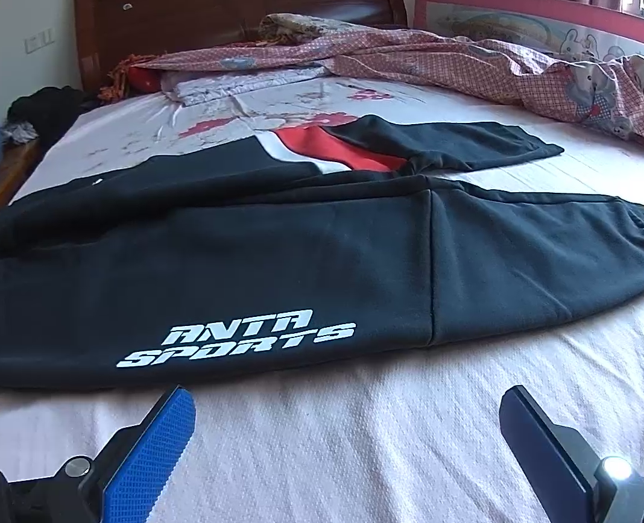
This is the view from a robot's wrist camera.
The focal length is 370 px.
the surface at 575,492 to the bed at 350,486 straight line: 0.116 metres
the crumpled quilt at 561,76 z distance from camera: 0.595 metres
